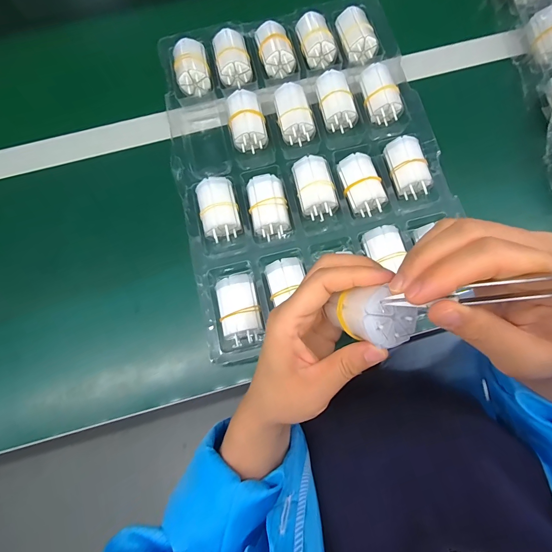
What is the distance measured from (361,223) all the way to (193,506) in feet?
0.926

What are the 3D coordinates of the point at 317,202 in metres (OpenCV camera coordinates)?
(0.044, -0.076, 0.324)

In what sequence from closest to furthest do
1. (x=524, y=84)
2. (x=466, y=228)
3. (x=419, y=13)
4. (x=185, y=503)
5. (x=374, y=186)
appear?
1. (x=466, y=228)
2. (x=185, y=503)
3. (x=374, y=186)
4. (x=524, y=84)
5. (x=419, y=13)

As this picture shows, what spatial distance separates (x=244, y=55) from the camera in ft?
1.218

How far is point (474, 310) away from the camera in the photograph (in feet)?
0.480

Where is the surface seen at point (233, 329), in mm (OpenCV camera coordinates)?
(-36, 47, 305)

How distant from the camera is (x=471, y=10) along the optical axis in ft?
1.341

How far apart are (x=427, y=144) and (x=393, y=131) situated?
4.8 cm

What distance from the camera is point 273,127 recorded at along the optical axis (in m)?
0.355

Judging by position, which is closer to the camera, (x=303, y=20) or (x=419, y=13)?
(x=303, y=20)

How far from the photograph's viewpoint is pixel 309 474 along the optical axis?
228 mm

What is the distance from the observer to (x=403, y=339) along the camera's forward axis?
190 millimetres

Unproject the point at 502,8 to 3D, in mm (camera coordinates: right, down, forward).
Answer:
(294, -348, 374)

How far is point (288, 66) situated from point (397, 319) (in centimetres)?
34.0

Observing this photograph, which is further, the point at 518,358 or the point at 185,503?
the point at 185,503

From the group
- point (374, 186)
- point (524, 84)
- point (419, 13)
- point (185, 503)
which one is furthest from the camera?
point (419, 13)

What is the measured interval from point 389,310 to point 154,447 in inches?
38.03

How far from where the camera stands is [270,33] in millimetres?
373

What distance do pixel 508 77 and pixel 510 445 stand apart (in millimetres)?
406

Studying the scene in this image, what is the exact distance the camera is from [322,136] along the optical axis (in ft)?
1.180

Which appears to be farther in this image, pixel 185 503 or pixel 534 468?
pixel 185 503

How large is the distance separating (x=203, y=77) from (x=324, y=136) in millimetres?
156

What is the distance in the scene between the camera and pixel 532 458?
0.196 metres
